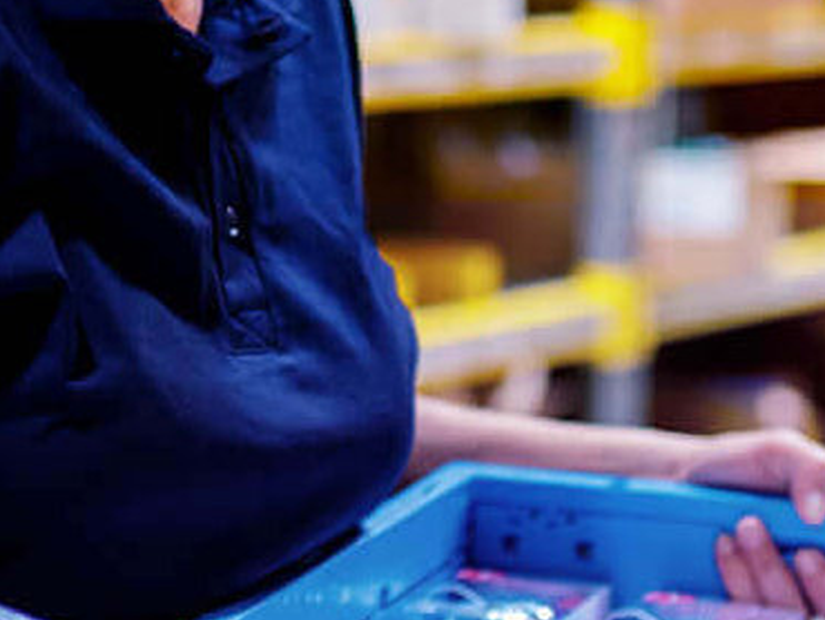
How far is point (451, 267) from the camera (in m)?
3.422
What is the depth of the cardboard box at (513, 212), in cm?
372.9
